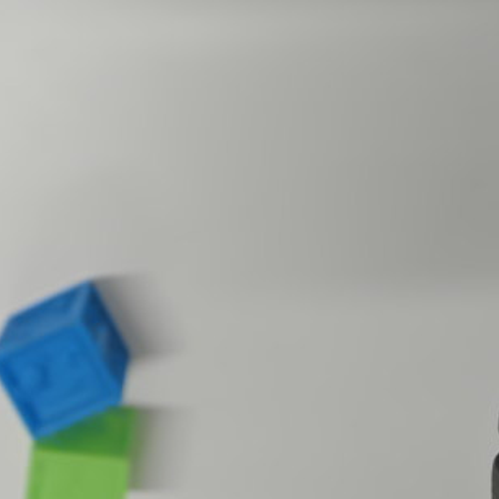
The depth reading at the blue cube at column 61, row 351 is 428 millimeters.
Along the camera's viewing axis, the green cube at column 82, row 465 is 440 millimeters out.
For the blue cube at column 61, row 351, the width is 67 millimeters.
